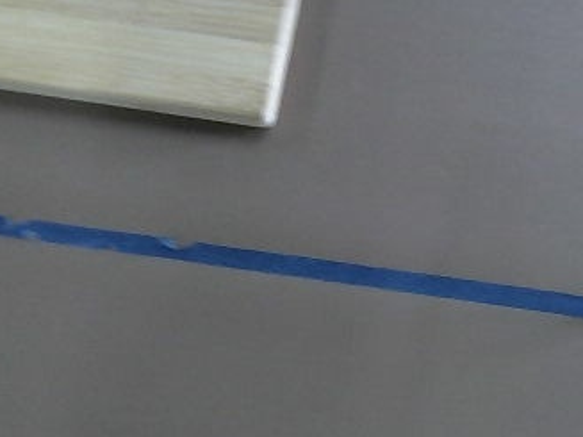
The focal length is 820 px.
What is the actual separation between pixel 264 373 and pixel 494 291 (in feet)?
0.37

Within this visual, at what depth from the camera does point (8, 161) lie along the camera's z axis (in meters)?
0.41

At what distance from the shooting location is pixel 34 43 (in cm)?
40.4

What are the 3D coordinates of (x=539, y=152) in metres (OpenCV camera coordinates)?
(0.118, -0.032, 0.384)

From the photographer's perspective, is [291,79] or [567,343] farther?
[291,79]

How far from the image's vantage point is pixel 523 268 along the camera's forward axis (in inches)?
14.89

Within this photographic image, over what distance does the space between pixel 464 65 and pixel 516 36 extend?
29 mm

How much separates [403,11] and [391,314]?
148mm

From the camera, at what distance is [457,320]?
1.243ft

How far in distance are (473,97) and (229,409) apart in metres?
0.19

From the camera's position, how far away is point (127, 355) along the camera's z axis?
0.40 meters

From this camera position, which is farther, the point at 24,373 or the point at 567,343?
the point at 24,373

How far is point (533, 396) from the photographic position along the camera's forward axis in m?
0.37

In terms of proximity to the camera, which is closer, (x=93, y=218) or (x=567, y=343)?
(x=567, y=343)

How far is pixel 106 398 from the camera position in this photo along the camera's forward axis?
39.4 cm

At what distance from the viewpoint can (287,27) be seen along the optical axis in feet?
1.30

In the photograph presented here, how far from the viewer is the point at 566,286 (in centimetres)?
37.5

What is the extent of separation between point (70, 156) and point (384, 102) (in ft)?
0.50

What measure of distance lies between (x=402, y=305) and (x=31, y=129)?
198mm

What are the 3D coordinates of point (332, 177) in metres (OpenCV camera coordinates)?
(0.020, -0.020, 0.395)

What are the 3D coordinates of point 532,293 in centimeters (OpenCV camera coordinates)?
(11.2, 3.5, 37.6)
